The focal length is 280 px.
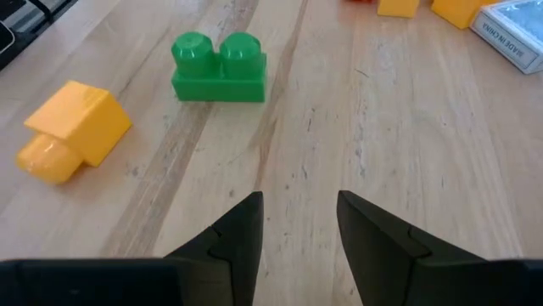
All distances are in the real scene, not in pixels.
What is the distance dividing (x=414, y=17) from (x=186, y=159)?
0.240 m

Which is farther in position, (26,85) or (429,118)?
(26,85)

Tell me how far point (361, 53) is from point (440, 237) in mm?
151

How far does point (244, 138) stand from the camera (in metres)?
0.181

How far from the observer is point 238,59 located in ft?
0.566

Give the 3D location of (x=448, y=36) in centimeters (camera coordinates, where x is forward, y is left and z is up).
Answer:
(23.5, -15.2, 10.2)

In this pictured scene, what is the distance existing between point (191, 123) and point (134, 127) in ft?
0.128

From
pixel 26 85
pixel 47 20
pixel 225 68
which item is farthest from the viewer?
pixel 47 20

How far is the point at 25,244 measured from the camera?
0.146 meters

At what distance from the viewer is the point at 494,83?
20.3 cm

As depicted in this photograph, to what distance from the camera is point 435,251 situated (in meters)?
0.060

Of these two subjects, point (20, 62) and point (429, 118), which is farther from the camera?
point (20, 62)

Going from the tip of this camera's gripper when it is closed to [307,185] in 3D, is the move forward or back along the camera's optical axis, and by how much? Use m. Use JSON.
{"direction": "forward", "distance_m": 0.052}

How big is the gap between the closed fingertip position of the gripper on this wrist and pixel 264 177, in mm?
58

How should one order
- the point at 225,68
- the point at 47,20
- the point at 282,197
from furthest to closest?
the point at 47,20
the point at 225,68
the point at 282,197

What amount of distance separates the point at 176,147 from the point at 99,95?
0.053 metres

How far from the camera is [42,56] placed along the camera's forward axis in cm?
23.1

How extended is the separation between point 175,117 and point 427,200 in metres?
0.168

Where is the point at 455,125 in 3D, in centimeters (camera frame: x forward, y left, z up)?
(18.3, -12.2, 1.9)

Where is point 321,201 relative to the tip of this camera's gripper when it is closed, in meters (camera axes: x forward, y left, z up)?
(0.046, -0.017, -0.008)

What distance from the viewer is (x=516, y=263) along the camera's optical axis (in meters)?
0.036

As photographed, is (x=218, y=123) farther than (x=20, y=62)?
No

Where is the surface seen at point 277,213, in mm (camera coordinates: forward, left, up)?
(152, -3, -33)

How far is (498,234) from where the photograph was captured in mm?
143

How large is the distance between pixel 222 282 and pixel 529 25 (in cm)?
28.9

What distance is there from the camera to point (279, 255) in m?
0.140

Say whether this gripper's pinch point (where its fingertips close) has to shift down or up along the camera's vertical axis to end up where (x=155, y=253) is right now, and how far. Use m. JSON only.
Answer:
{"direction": "down", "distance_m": 0.033}
